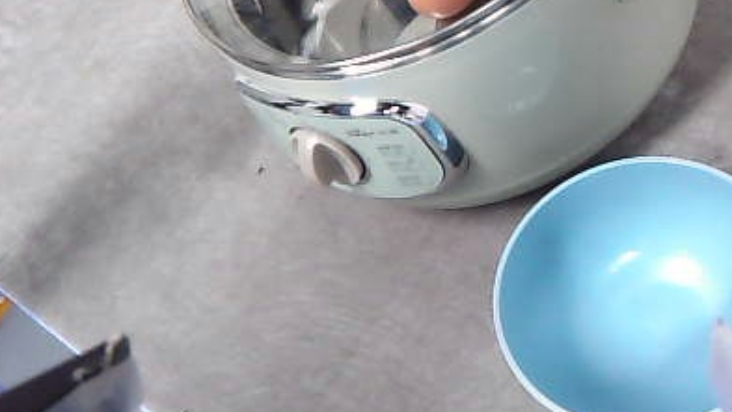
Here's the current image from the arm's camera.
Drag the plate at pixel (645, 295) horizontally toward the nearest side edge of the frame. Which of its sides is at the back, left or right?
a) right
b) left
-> b
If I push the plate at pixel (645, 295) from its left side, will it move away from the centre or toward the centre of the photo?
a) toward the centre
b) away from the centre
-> b
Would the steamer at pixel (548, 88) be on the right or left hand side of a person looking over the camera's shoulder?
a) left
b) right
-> b
